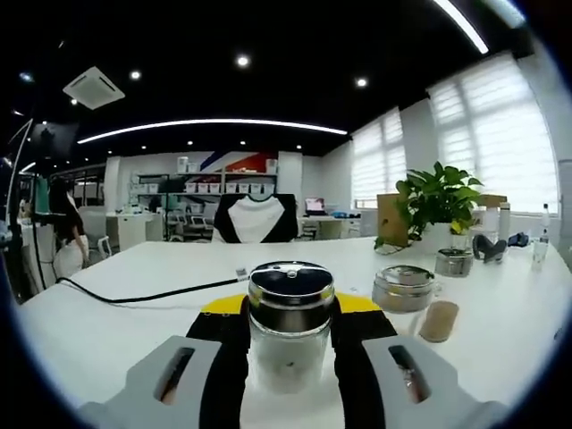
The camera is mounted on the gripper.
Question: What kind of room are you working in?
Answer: I'm in a bright indoor workspace that looks like an office or lab, with shelves along the back.

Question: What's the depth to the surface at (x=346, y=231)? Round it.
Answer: about 2.6 meters

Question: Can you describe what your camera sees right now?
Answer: My gripper is around a shiny-lidded container, with a black cable running off to the left. Further back are metal tins, a leafy plant, a cardboard box and some bottles. Behind them is a room with shelves, bright windows, a black ceiling and a person standing on the left.

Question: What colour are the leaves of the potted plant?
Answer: The plant's leaves are green.

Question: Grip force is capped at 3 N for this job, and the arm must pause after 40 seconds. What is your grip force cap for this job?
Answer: 3 N

